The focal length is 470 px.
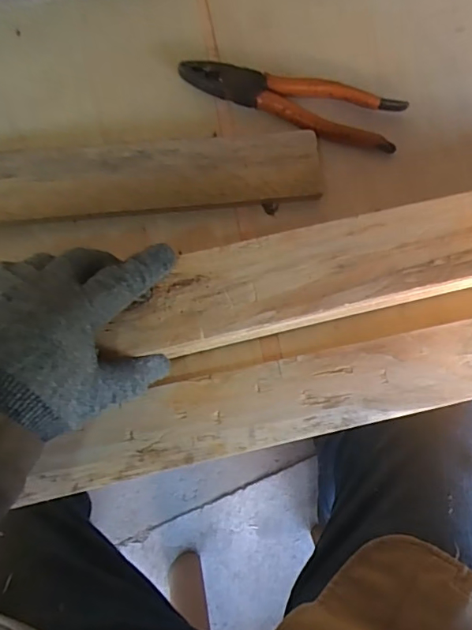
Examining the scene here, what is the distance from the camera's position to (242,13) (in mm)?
439

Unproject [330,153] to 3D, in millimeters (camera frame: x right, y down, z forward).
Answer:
(81, -139, 407)

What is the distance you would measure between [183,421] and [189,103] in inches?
10.93

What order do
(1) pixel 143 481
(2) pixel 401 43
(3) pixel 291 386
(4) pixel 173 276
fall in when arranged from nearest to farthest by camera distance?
(4) pixel 173 276
(3) pixel 291 386
(2) pixel 401 43
(1) pixel 143 481

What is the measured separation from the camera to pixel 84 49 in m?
0.429

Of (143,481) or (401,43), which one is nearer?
(401,43)

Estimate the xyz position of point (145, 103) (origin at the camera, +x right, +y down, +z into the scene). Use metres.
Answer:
(-0.081, -0.188, 0.422)

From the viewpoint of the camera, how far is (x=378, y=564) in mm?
406

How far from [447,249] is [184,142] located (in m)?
0.226

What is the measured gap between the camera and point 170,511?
3.068 feet

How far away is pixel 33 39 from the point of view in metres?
0.427

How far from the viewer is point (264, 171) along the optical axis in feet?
1.299

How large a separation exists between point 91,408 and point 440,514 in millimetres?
320

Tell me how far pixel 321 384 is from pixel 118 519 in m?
0.727

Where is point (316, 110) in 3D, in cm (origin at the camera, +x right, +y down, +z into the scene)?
(7.0, -17.9, 41.4)

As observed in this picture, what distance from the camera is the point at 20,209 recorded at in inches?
15.16

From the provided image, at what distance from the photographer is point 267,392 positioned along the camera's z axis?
14.04 inches

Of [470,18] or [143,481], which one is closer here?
[470,18]

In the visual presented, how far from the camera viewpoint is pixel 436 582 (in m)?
0.381

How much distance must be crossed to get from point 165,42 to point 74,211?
0.600 ft

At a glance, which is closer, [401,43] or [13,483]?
[13,483]

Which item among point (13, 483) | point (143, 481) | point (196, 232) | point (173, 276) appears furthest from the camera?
point (143, 481)

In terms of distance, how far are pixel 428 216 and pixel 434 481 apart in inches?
9.53
